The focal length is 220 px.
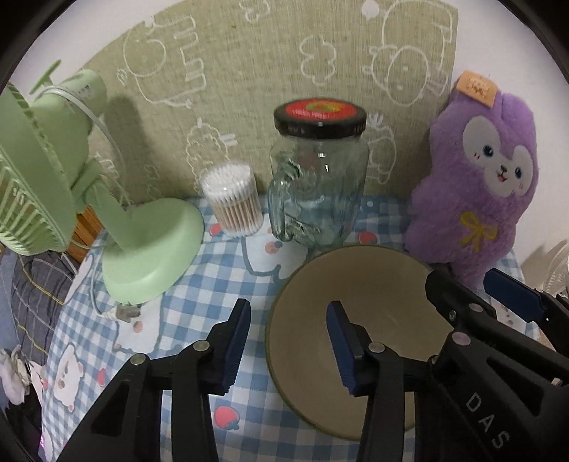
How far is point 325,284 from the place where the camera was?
0.473 ft

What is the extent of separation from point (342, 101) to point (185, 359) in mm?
201

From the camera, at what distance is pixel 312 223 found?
0.20 metres

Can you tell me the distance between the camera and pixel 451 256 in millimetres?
170

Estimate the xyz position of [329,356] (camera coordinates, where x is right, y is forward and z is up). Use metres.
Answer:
(0.029, 0.135, -0.074)

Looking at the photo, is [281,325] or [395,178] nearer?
[281,325]

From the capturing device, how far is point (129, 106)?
18.2cm

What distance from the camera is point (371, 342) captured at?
7.6 centimetres

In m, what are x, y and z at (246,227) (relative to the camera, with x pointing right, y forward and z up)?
(-0.046, 0.245, 0.024)

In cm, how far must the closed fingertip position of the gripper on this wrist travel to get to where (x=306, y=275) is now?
2.3

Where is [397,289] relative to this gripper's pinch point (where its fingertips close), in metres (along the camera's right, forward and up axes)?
(0.079, 0.010, 0.005)

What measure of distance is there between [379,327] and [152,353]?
0.21 meters

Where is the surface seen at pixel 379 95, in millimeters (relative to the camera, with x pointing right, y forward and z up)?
(93, 166, 154)

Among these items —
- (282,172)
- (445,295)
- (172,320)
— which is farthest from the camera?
(172,320)

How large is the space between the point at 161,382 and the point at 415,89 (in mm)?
290

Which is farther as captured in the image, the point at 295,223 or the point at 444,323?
the point at 295,223

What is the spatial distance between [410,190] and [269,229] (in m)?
0.19

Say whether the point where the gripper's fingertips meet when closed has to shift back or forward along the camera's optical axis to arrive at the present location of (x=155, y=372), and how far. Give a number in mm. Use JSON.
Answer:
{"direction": "back", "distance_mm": 68}

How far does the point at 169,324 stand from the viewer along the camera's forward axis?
0.19 m

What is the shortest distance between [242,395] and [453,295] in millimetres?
168

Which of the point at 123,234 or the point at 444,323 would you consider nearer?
the point at 444,323

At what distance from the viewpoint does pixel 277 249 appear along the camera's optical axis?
235mm

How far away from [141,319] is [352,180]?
25.4 centimetres

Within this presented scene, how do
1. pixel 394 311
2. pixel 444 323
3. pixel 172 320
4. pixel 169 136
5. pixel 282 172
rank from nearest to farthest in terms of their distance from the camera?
pixel 444 323 < pixel 394 311 < pixel 282 172 < pixel 172 320 < pixel 169 136

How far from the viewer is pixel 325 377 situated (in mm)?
118

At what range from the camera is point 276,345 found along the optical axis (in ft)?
0.37

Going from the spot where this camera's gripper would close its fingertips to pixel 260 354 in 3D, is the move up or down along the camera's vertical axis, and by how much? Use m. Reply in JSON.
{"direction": "down", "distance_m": 0.056}
